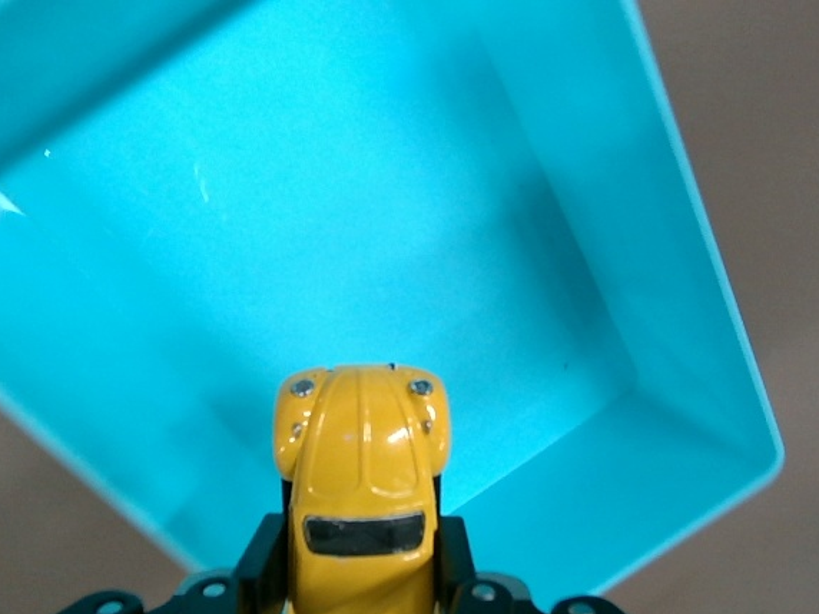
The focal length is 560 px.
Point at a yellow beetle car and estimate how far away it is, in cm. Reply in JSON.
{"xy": [362, 430], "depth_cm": 13.6}
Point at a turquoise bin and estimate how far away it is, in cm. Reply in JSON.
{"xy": [206, 199], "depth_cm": 26.4}
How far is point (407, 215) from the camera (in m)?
0.29
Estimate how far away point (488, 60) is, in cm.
27.1
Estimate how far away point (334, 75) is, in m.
0.26
